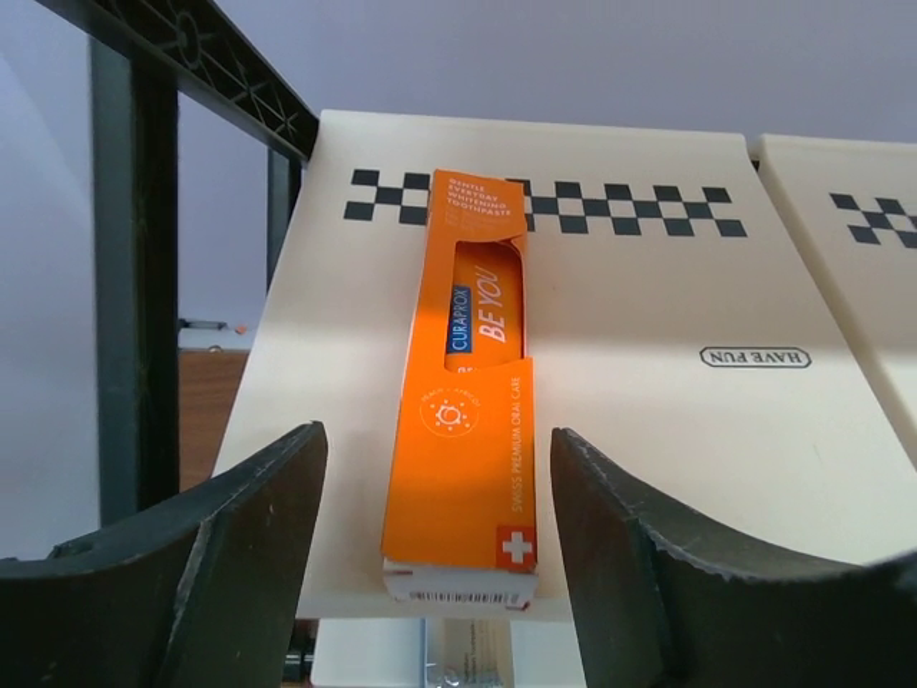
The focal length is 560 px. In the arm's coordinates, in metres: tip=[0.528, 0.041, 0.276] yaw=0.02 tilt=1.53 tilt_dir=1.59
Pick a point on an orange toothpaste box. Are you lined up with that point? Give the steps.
Orange toothpaste box: pixel (460, 538)
Going straight down, the gripper lands at: (436, 440)
Offset right in the image ≈ 0.006 m
Offset up in the image ≈ -0.027 m
Image right, in the arm's axes = (cos(yaw), sin(yaw)) = (cos(0.02), sin(0.02)) = (1.000, 0.020)
Image up, in the arm's axes = (-sin(yaw), cos(yaw)) = (-0.020, 1.000)
Move = offset right × image right + offset up × image up = 0.006 × (1.000, 0.020) + (-0.027) × (-0.020, 1.000) = (0.007, -0.027) m
New position = tip + move = (0.528, 0.041) + (0.007, -0.027) = (0.535, 0.014) m
Distance to move = √(0.007² + (-0.027)²) = 0.028 m
Lined up (within 0.02 m)? 0.028 ≥ 0.02, so no
